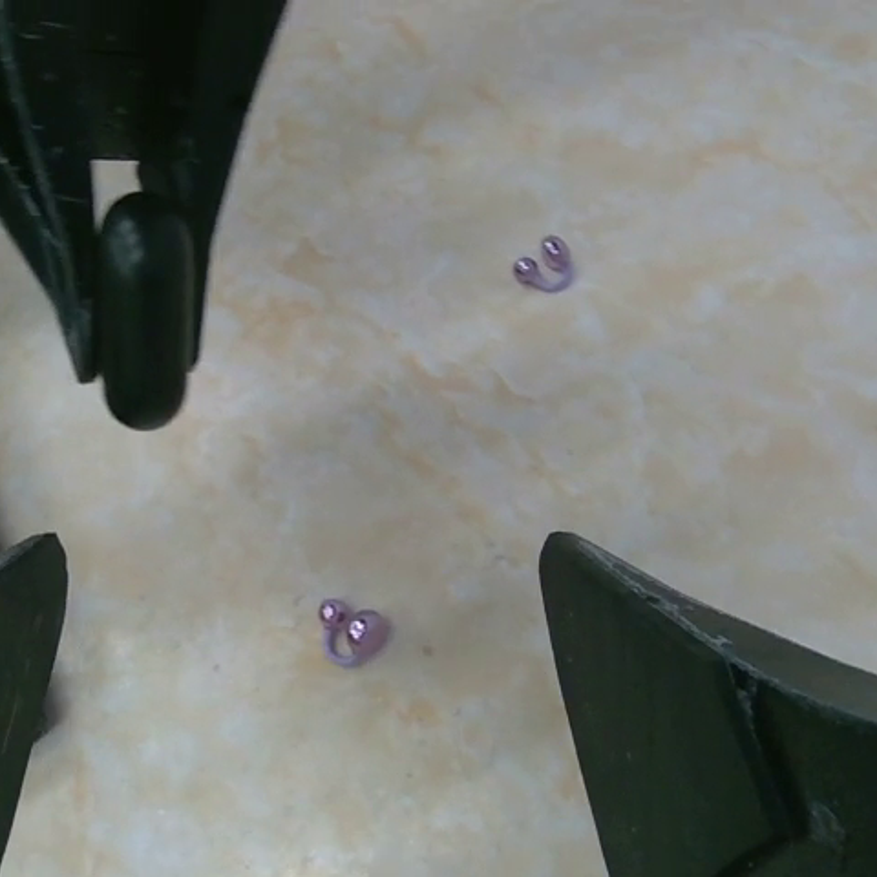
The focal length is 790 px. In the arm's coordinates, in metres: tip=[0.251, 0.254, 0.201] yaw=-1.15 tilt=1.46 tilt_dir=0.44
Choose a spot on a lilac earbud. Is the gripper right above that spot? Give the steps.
Lilac earbud: pixel (554, 247)
Spot straight below the gripper: (404, 767)
Error right in the image ≈ 0.095 m
Error up in the image ≈ 0.248 m
Image right, in the arm's axes = (cos(yaw), sin(yaw)) = (cos(-1.15), sin(-1.15)) = (0.408, -0.913)
Image up, in the arm's axes = (-sin(yaw), cos(yaw)) = (0.913, 0.408)
Move = error right × image right + error up × image up = 0.095 × (0.408, -0.913) + 0.248 × (0.913, 0.408) = (0.265, 0.014) m
Target = tip + move = (0.251, 0.254) + (0.265, 0.014) = (0.516, 0.268) m
Length of the move = √(0.265² + 0.014²) = 0.265 m
Lined up (within 0.02 m)? 0.265 ≥ 0.02, so no
